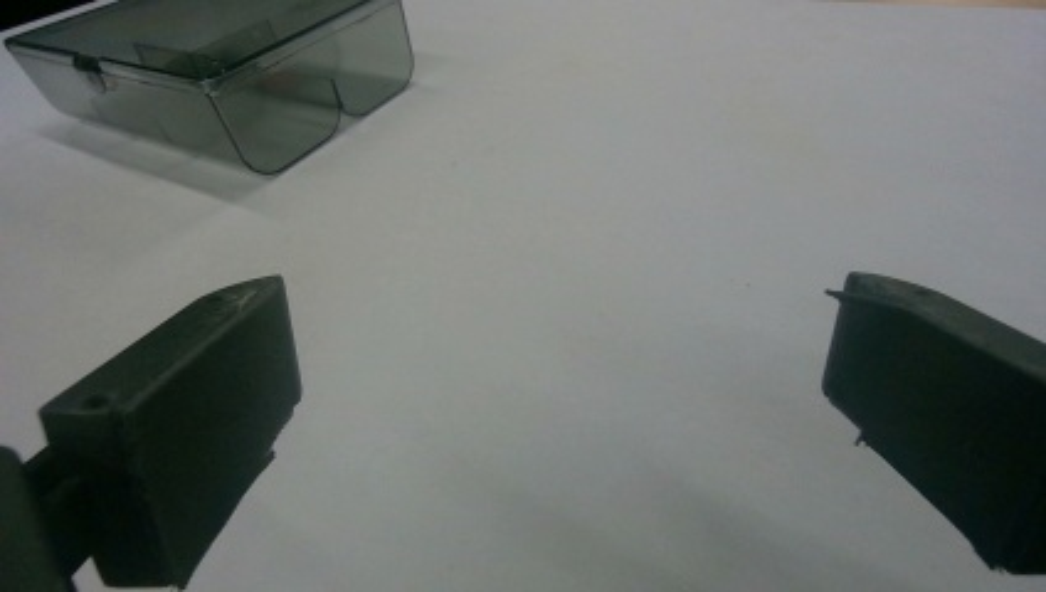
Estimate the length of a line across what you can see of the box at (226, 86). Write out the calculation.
True size ≈ 20.5 cm
Edges: (38, 86), (405, 86)
Size in pixels = 405 - 38 = 367 px
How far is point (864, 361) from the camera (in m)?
0.075
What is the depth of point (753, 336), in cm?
15.3
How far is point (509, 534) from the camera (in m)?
0.121
